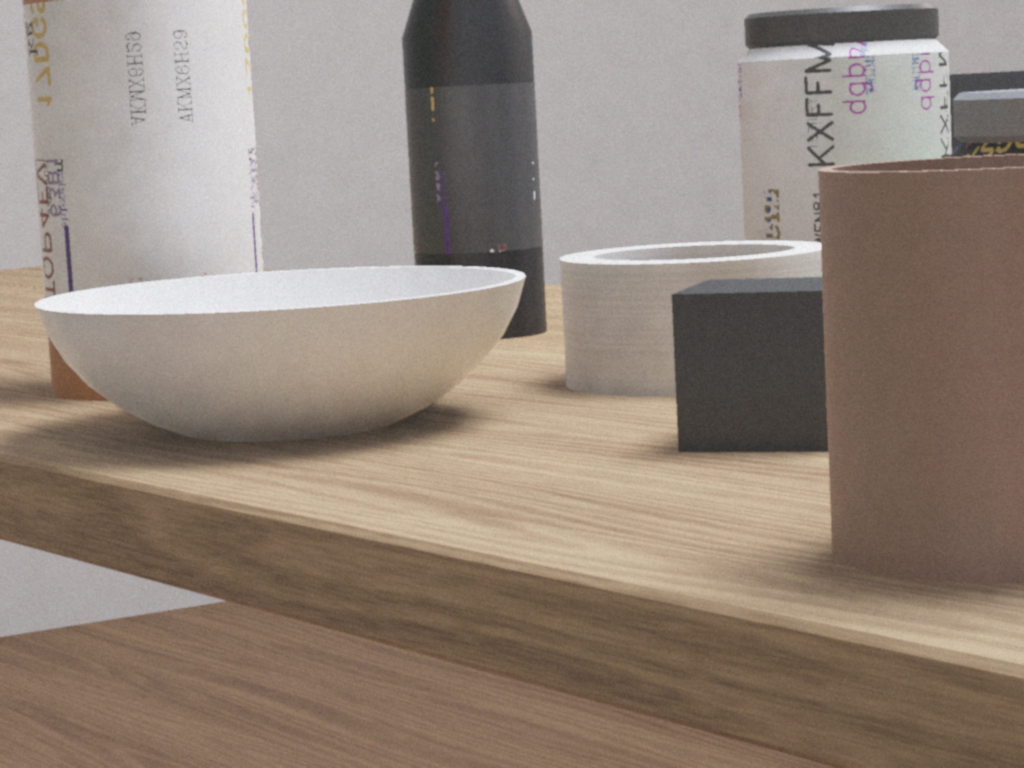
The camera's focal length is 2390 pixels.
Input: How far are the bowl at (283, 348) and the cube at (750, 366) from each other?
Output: ~0.148 m.
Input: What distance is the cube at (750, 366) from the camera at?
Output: ~0.717 m.
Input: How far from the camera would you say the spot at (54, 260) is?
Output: ~0.940 m.
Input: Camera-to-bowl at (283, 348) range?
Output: ~0.751 m.
